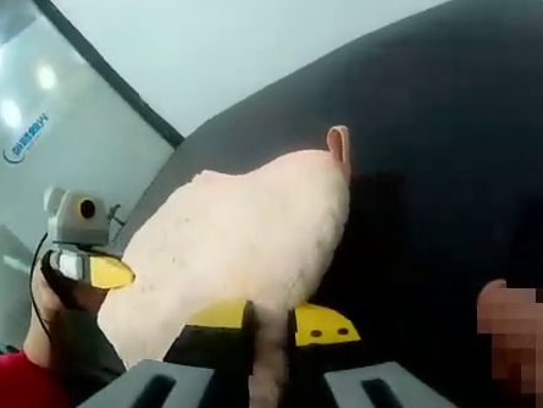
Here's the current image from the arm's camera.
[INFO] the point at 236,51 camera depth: 615mm
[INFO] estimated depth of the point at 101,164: 858mm
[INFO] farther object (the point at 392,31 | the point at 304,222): The point at 392,31
